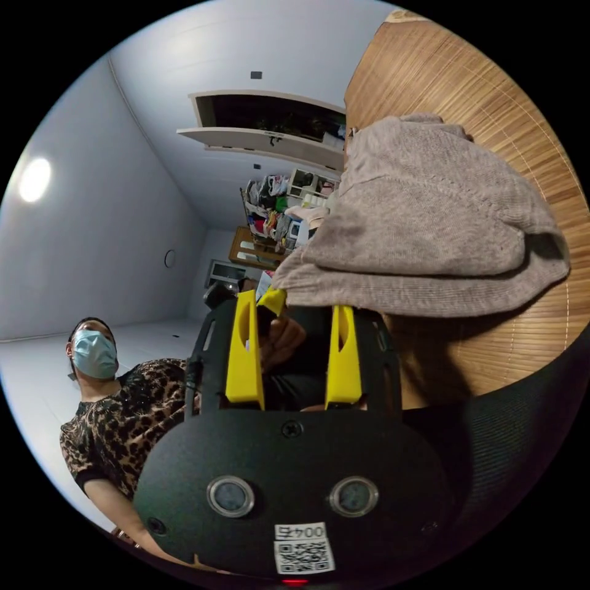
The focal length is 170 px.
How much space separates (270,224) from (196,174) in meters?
1.873

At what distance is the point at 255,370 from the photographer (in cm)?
6.8

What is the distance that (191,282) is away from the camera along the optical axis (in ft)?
15.609

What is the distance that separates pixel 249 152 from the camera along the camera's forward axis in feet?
6.048

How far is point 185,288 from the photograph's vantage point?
4518 millimetres

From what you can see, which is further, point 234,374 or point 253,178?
point 253,178

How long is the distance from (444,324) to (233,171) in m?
3.276

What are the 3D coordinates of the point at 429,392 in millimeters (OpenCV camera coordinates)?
(115, 76, 105)

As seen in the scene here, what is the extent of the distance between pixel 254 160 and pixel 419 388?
294.5cm

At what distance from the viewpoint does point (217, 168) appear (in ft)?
7.230

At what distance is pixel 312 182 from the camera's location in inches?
79.73

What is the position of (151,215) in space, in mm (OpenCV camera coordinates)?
(-2703, -1634, 2360)

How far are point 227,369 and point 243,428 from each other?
0.095 feet

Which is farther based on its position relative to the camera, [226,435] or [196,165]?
[196,165]

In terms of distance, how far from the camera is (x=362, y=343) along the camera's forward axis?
0.078 m

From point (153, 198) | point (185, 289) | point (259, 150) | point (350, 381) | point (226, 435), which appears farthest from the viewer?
point (185, 289)

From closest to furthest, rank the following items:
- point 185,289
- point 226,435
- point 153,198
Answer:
point 226,435, point 153,198, point 185,289

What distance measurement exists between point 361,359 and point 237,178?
3384mm

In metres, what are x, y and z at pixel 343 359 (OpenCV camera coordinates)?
(0.022, 0.026, 0.073)

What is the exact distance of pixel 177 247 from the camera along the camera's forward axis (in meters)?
3.580

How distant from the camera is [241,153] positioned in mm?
1873

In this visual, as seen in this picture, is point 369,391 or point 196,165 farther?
point 196,165

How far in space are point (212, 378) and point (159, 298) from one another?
464.9 cm
